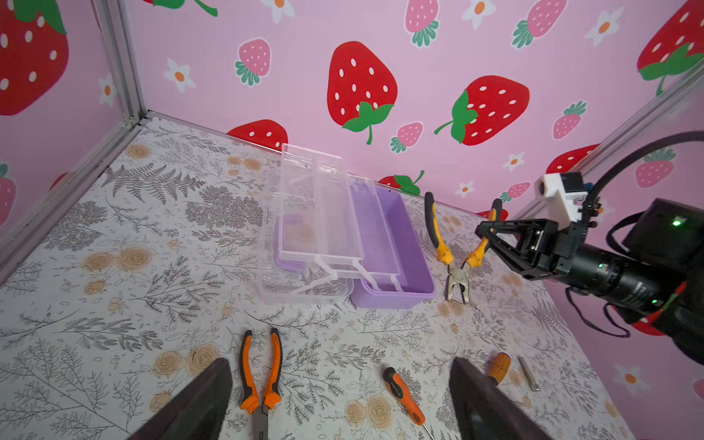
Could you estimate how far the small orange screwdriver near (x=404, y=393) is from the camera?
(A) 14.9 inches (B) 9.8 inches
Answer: A
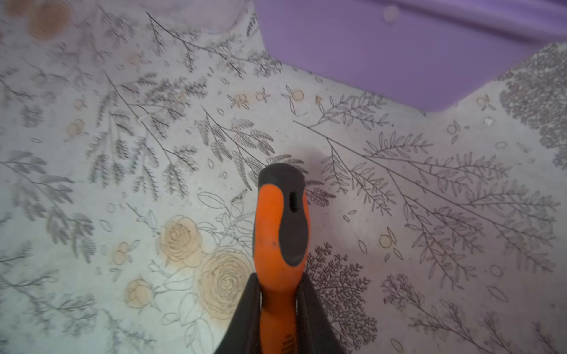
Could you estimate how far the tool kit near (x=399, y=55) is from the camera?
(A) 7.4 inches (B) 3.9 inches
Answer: B
